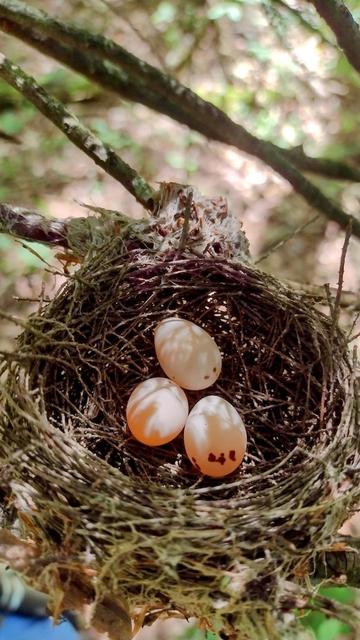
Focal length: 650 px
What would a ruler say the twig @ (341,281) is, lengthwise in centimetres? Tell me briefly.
around 2.9 cm
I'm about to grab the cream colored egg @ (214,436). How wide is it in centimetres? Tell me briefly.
1.7 cm wide.
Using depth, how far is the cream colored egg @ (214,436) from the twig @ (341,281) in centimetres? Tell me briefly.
5.6 cm
